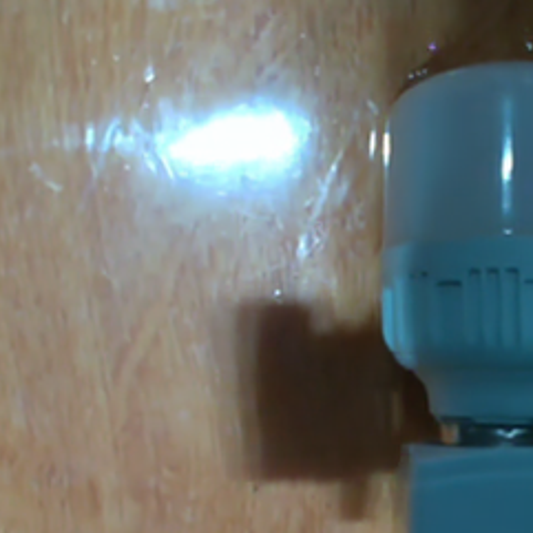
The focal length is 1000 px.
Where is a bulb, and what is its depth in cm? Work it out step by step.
Position in the image: (509, 255)
Opposite edges: (507, 63), (507, 425)
Span in the image = 425 - 63 = 362 px
True span ≈ 6.7 cm
Distance = focal length · true span / span in the image = 1000 · 6.7 / 362 = 18.5 cm
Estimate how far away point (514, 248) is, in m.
0.179
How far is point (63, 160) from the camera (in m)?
0.226
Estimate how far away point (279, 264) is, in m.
0.234
